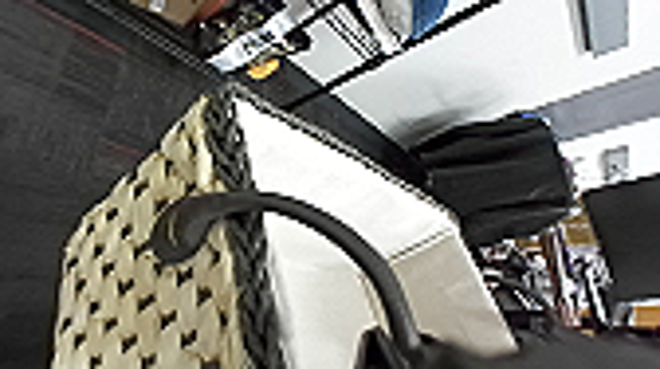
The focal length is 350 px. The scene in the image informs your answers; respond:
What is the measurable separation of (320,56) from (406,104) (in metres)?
0.547

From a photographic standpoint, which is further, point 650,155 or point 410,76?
point 650,155

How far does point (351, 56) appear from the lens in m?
1.530

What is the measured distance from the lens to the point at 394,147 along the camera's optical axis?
219.8 centimetres

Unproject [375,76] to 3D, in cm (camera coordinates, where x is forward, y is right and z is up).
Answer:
(164.9, 23.3, 55.2)

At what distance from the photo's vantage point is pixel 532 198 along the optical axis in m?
1.419

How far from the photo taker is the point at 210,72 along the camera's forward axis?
1009 millimetres

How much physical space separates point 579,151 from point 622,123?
1.016ft

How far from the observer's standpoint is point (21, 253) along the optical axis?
0.731m

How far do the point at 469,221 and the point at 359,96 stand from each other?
80.6cm

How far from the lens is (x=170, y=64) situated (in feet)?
3.750

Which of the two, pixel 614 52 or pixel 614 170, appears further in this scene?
pixel 614 170

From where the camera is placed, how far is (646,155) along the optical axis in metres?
2.265

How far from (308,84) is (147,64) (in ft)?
2.382

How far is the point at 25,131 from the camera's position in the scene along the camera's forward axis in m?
0.790

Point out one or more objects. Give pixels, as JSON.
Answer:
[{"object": "basket", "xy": [147, 296]}, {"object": "dark curved handle", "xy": [296, 210]}]

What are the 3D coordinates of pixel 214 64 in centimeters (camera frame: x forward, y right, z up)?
(99.0, -31.3, 36.5)

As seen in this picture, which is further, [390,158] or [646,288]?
[390,158]
